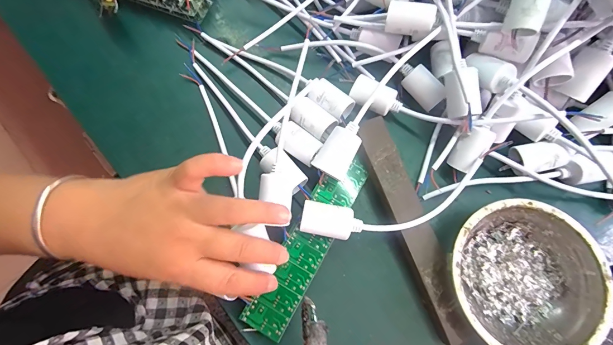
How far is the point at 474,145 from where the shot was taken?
0.289 meters

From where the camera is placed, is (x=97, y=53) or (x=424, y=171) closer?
(x=424, y=171)

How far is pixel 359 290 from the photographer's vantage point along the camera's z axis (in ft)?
0.944

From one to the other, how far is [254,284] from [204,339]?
0.055 m

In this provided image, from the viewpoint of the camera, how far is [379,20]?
1.037 ft

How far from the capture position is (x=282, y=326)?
26.3cm

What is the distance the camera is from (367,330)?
0.916 feet

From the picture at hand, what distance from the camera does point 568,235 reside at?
0.273 m

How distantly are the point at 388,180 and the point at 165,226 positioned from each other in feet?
0.625

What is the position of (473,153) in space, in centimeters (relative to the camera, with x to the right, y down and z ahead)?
(15.6, -1.8, 28.9)

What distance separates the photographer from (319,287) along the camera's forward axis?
29.0 centimetres

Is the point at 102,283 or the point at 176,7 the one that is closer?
the point at 102,283

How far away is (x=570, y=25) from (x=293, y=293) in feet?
1.105

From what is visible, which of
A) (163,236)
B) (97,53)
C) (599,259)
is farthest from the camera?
(97,53)

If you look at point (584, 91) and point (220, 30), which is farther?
point (220, 30)

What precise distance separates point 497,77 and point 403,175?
0.122 m

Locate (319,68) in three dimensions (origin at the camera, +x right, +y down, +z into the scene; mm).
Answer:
(15, -120, 359)

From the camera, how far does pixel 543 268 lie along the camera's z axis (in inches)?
11.22

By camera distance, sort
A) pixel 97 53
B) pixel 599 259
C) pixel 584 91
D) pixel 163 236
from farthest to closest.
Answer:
pixel 97 53, pixel 584 91, pixel 599 259, pixel 163 236

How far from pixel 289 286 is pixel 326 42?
24.9cm

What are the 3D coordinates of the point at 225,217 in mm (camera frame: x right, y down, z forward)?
(-55, 31, 211)

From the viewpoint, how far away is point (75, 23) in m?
0.365
